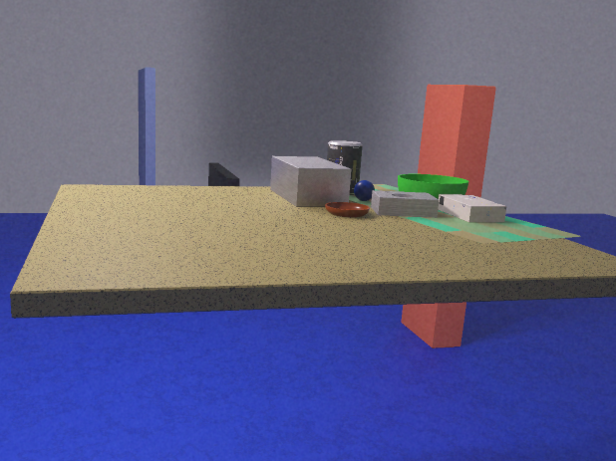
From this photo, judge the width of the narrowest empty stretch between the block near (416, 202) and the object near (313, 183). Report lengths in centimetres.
4.5 cm.

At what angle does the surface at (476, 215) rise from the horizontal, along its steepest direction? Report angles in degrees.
90°.

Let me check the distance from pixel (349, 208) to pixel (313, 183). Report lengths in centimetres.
8.3 cm.

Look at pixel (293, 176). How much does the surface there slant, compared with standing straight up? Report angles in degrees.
0°.

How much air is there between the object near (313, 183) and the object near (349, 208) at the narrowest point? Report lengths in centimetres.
2.9 cm.

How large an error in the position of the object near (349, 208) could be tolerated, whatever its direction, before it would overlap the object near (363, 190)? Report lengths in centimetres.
10.1 cm.

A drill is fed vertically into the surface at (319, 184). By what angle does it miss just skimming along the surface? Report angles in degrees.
0°.

